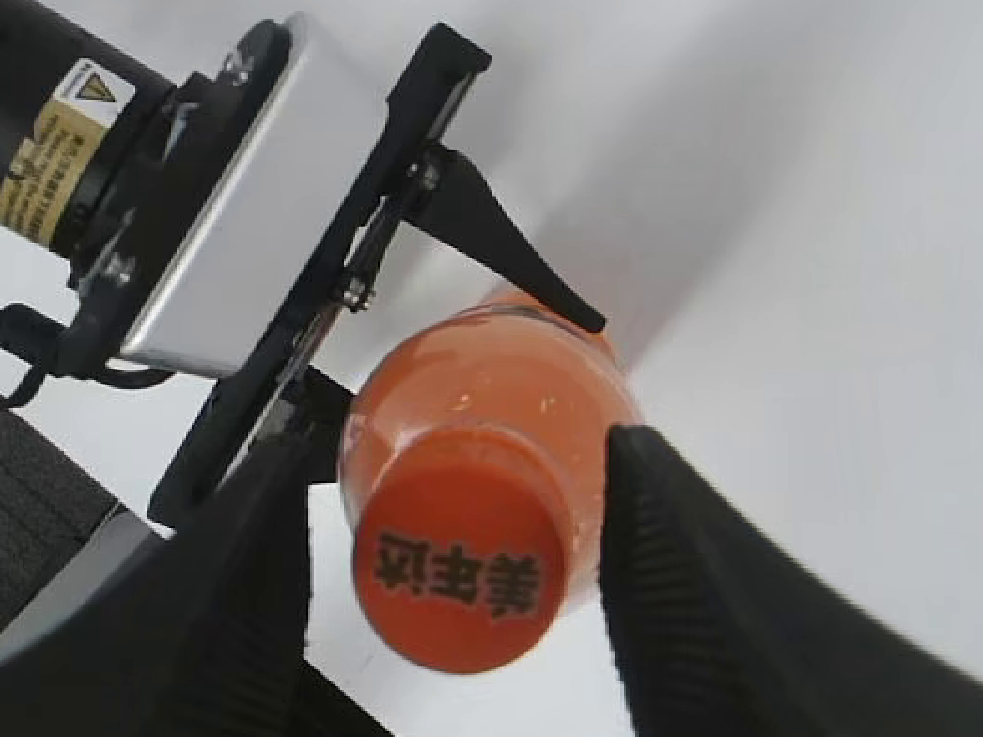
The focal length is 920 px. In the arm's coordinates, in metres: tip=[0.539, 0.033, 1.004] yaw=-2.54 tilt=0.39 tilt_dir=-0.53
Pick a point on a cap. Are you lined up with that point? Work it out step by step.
Cap: at (461, 580)
Going straight down, the gripper lands at: (458, 500)
Gap right in the image ≈ 0.001 m
Gap up in the image ≈ -0.009 m
Image right, in the arm's axes = (cos(yaw), sin(yaw)) = (cos(-2.54), sin(-2.54)) = (-0.824, -0.566)
Image up, in the arm's axes = (-sin(yaw), cos(yaw)) = (0.566, -0.824)
Move = gap right · image right + gap up · image up = 0.001 · (-0.824, -0.566) + (-0.009) · (0.566, -0.824) = (-0.006, 0.007) m
New position = tip + move = (0.539, 0.033) + (-0.006, 0.007) = (0.533, 0.040) m
Distance to move = √((-0.006)² + 0.007²) = 0.009 m
Lined up (within 0.02 m)? 0.009 < 0.02, so yes
